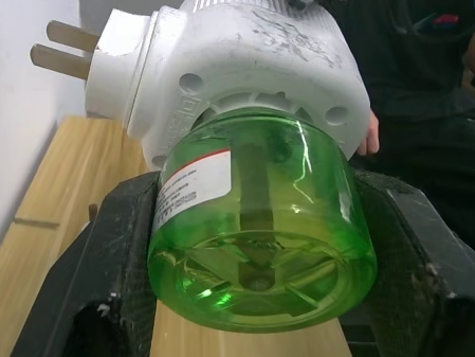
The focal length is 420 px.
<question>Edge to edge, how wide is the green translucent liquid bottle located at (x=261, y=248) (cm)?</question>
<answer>3.7 centimetres.</answer>
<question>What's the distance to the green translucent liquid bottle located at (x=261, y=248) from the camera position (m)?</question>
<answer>0.069 metres.</answer>
